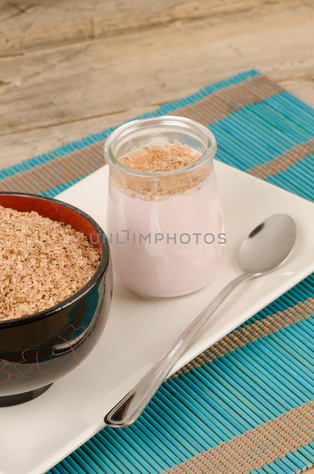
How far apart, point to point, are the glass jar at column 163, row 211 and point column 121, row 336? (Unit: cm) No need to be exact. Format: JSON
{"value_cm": 6}
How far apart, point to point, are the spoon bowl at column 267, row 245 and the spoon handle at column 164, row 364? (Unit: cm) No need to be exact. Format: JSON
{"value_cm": 10}
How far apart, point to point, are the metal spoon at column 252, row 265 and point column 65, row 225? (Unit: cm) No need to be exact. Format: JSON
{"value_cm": 10}
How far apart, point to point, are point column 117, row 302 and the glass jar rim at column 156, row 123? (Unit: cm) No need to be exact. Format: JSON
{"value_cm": 9}
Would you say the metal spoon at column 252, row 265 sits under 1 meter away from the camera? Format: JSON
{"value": true}
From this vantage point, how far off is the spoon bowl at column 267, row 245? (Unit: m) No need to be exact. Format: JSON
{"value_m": 0.42}
